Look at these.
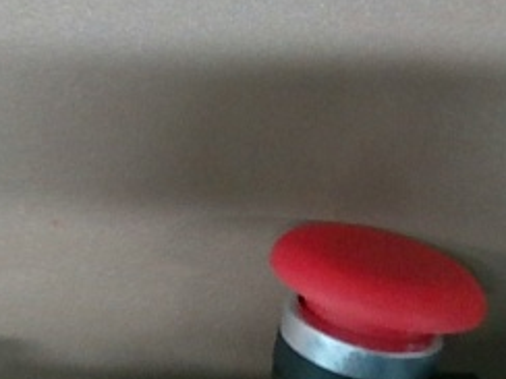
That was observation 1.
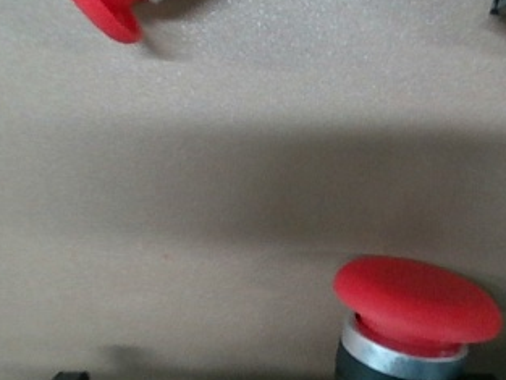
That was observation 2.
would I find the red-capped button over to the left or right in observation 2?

Right.

